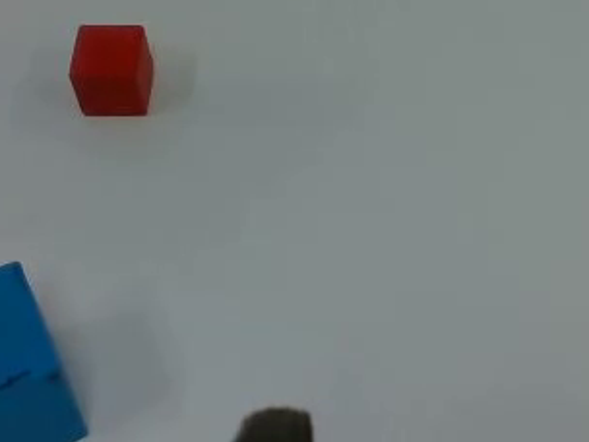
the small red cube physical width: 3.6 cm
the small red cube depth estimate: 50.5 cm
